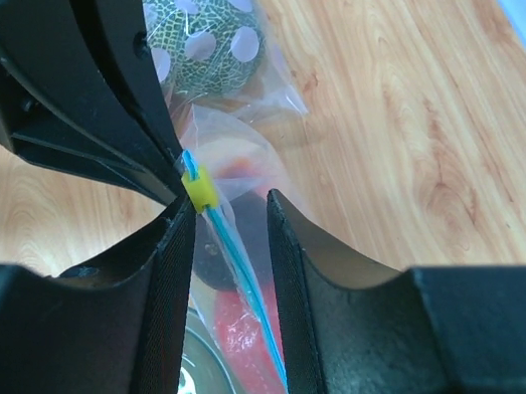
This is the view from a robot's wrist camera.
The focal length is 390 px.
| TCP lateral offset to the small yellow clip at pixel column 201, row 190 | 1.0cm to the left |
